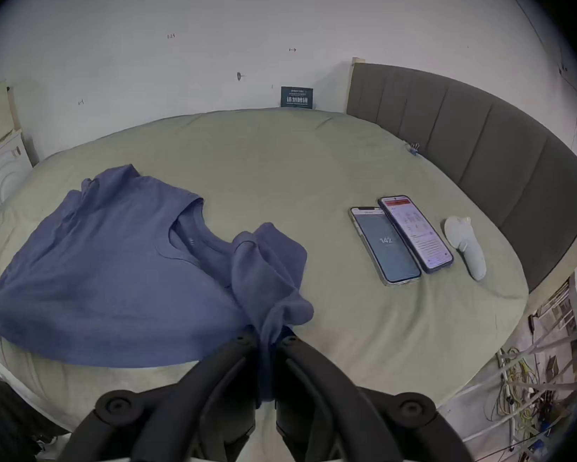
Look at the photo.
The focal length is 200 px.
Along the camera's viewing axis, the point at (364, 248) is 27.1 centimetres out.
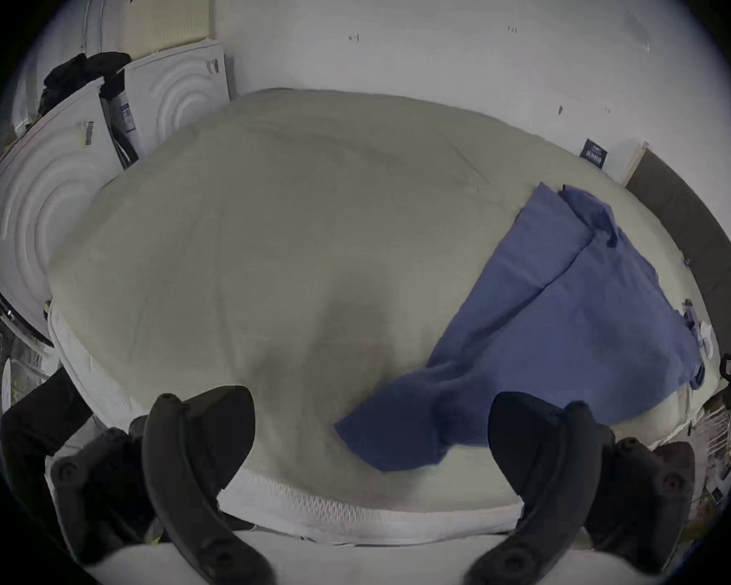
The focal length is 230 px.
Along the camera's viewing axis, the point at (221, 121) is 45.8 centimetres out.
